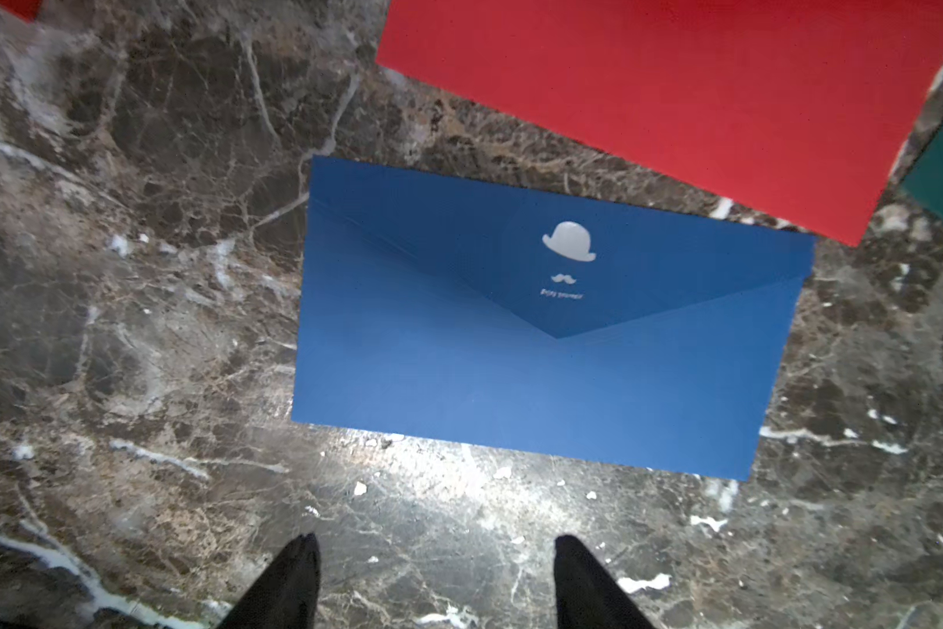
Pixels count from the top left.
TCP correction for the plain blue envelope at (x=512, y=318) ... right: 3.8 centimetres / up: 1.4 centimetres
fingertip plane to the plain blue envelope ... 9.7 centimetres
